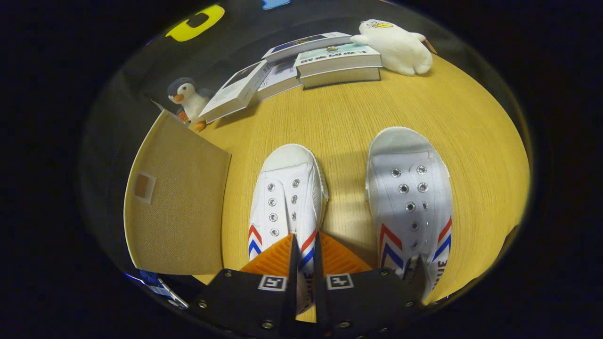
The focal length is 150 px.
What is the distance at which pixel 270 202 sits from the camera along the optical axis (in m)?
0.156

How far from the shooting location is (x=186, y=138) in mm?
185

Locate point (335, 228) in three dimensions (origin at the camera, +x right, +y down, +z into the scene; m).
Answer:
(0.035, 0.072, 0.172)

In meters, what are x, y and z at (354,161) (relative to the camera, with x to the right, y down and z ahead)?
(0.062, -0.021, 0.193)

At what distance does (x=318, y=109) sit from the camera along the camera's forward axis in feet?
0.825

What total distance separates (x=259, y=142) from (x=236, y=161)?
65 millimetres

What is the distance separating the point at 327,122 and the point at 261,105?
19.9cm

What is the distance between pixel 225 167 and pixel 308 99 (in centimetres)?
22.6

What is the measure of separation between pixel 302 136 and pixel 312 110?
6.7 cm

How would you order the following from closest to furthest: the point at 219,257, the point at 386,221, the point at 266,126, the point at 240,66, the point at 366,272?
1. the point at 366,272
2. the point at 386,221
3. the point at 219,257
4. the point at 266,126
5. the point at 240,66

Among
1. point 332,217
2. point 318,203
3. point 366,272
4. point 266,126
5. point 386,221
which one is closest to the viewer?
point 366,272

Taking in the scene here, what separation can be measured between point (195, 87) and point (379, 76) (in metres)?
0.511

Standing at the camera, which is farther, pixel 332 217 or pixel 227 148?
pixel 227 148

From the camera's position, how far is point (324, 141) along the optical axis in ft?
0.725

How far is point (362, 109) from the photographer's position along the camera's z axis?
0.711 ft

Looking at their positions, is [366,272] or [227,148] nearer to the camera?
[366,272]

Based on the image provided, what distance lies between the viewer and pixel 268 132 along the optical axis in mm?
279

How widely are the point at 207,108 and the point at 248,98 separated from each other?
14.0 centimetres

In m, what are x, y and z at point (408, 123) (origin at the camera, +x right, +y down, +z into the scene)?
(0.150, -0.088, 0.178)

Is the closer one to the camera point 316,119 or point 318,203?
point 318,203

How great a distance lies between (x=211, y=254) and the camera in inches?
7.46

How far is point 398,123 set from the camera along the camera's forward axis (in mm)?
184

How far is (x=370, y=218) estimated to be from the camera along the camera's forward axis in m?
0.161
